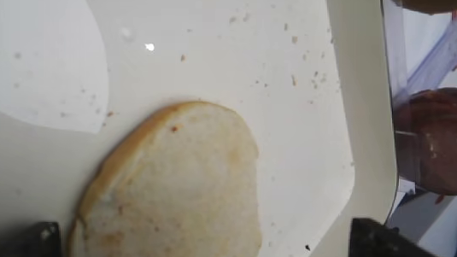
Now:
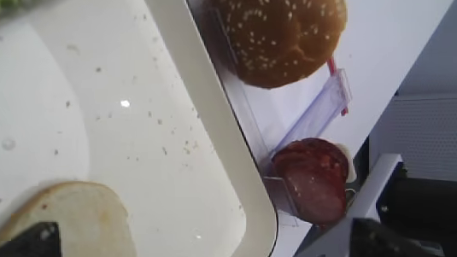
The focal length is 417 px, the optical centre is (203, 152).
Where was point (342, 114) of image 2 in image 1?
[453, 70]
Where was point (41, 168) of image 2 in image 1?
[165, 77]
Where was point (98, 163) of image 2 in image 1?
[226, 82]
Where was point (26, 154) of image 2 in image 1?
[151, 52]
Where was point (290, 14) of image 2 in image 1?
out of view
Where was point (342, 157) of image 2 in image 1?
out of view
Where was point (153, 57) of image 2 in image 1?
out of view
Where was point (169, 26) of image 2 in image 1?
out of view
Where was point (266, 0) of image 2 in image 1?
out of view
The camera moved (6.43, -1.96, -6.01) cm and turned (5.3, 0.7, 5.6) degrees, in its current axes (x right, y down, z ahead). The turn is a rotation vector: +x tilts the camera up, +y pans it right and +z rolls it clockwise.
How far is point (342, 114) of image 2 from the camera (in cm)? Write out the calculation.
In image 1: (453, 70)
Lens distortion: small
Without the rotation = (453, 70) rotated by (-5.3, -0.7, -5.6) degrees = (435, 87)
Disparity in x = 435 - 342 = 93 px
Pixels from centre = 435 - 203 = 232 px
Depth = (focal length * move right - pixels from centre * move ahead) / disparity = (417 * 6.43 - 232 * (-6.01)) / 93 = (2681.31 - (-1394.32)) / 93 = 4075.63 / 93 = 43.8 cm
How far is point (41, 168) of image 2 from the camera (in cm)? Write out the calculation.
In image 1: (165, 77)
Lens distortion: small
Without the rotation = (165, 77) rotated by (-5.3, -0.7, -5.6) degrees = (155, 120)
Disparity in x = 155 - 41 = 114 px
Pixels from centre = 155 - 203 = -48 px
Depth = (focal length * move right - pixels from centre * move ahead) / disparity = (417 * 6.43 - (-48) * (-6.01)) / 114 = (2681.31 - 288.48) / 114 = 2392.83 / 114 = 21.0 cm
